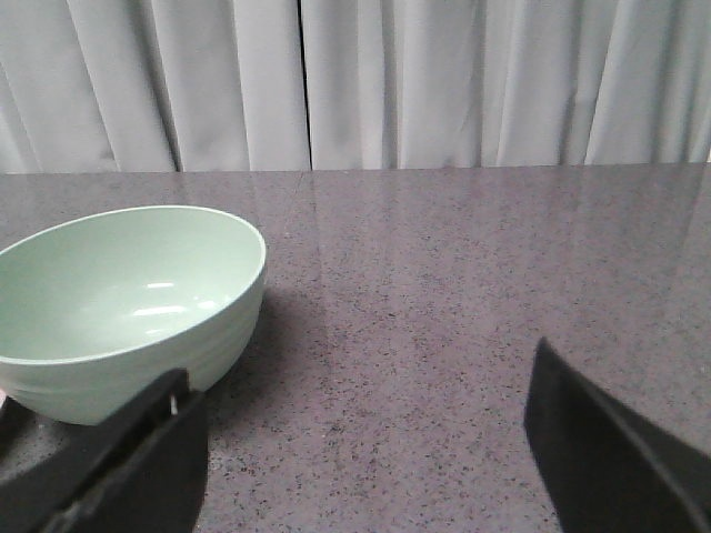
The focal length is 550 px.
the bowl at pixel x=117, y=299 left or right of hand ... Left
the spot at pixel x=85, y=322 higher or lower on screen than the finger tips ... Higher
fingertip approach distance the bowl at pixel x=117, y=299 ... 317mm
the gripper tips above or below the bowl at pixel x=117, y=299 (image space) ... Below
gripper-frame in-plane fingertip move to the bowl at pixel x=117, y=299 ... 201mm to the left, then 125mm down
